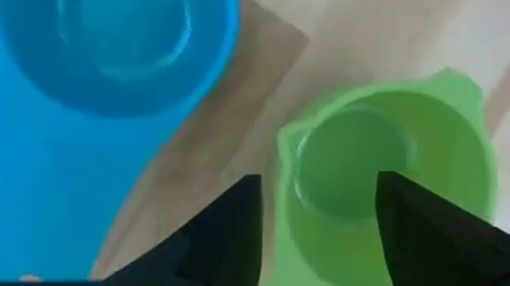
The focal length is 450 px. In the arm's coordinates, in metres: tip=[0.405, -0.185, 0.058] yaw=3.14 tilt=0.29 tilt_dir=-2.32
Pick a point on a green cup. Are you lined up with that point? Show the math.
Green cup: pixel (346, 169)
Where the gripper would land: (274, 146)
Error right in the image: about 0.027 m
Error up in the image: about -0.009 m
Image right, in the arm's axes = (cos(yaw), sin(yaw)) = (cos(3.14), sin(3.14)) = (-1.000, 0.002)
Image up, in the arm's axes = (-sin(yaw), cos(yaw)) = (-0.002, -1.000)
Move = error right * image right + error up * image up = 0.027 * (-1.000, 0.002) + (-0.009) * (-0.002, -1.000) = (-0.027, 0.009) m
New position = tip + move = (0.405, -0.185) + (-0.027, 0.009) = (0.378, -0.176) m
Distance to move = sqrt((-0.027)^2 + 0.009^2) = 0.028 m
Lined up (within 0.02 m)? 0.028 >= 0.02, so no
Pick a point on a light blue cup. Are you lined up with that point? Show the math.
Light blue cup: pixel (101, 7)
Where the gripper would land: (274, 146)
Error right in the image: about -0.058 m
Error up in the image: about 0.050 m
Image right, in the arm's axes = (cos(yaw), sin(yaw)) = (cos(3.14), sin(3.14)) = (-1.000, 0.002)
Image up, in the arm's axes = (-sin(yaw), cos(yaw)) = (-0.002, -1.000)
Move = error right * image right + error up * image up = -0.058 * (-1.000, 0.002) + 0.050 * (-0.002, -1.000) = (0.058, -0.050) m
New position = tip + move = (0.405, -0.185) + (0.058, -0.050) = (0.463, -0.235) m
Distance to move = sqrt(0.058^2 + (-0.050)^2) = 0.077 m
Lined up (within 0.02 m)? 0.077 >= 0.02, so no
